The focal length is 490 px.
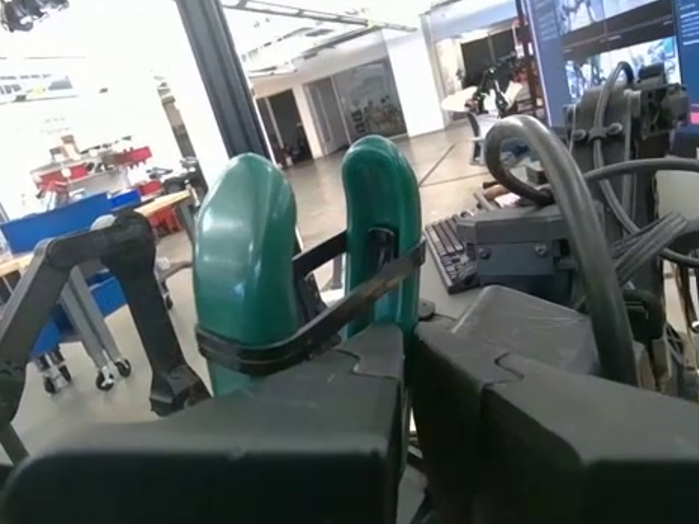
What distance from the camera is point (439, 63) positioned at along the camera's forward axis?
16.458 ft

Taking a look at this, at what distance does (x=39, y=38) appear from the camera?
444.9 centimetres

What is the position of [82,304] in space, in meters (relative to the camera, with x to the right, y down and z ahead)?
(-1.671, 0.268, 3.072)

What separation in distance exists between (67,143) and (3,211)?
840 millimetres

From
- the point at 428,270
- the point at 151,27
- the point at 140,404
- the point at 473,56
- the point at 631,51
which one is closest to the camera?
the point at 631,51

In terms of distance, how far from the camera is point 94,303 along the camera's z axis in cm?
315.2

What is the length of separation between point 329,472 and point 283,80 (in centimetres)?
535.7

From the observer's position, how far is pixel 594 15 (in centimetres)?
87.0

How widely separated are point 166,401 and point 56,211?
2.739m

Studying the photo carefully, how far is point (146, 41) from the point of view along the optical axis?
4.513 m

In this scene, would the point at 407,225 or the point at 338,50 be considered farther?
the point at 338,50

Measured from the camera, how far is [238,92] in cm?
50.6

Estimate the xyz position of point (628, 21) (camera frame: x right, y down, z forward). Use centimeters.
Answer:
(45.6, -39.2, 78.3)

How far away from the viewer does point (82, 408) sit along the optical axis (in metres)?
2.961

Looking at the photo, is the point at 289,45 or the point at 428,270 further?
the point at 289,45

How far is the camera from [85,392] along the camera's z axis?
317.0 cm

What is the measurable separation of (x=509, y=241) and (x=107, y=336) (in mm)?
3457
